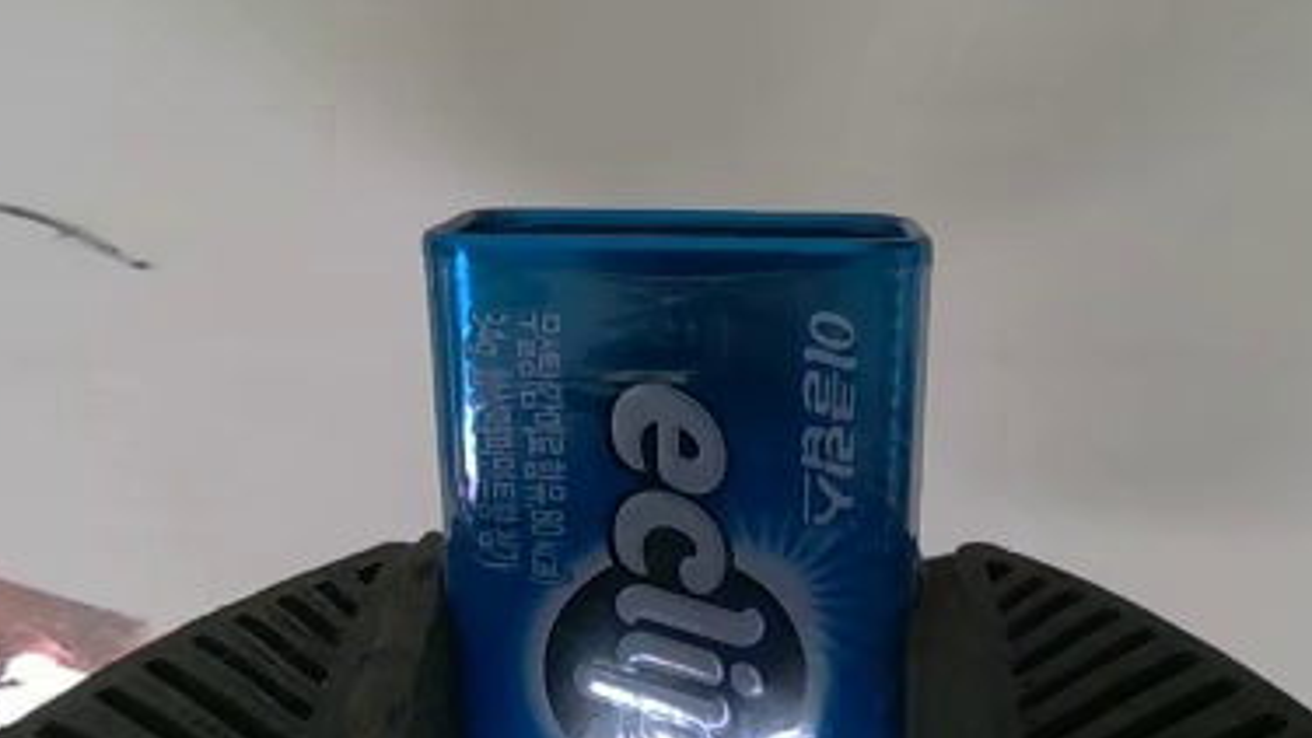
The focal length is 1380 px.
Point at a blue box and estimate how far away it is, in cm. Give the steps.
Location: (669, 389)
Edge pixels: (460, 647), (900, 647)
Apparent span = 900 - 460 = 440 px
Actual span ≈ 3.5 cm
Depth = focal length × actual span / apparent span = 1380 × 3.5 / 440 = 11.0 cm
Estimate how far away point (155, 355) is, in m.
0.202
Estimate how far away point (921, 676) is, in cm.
10.2
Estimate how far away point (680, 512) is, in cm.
10.6
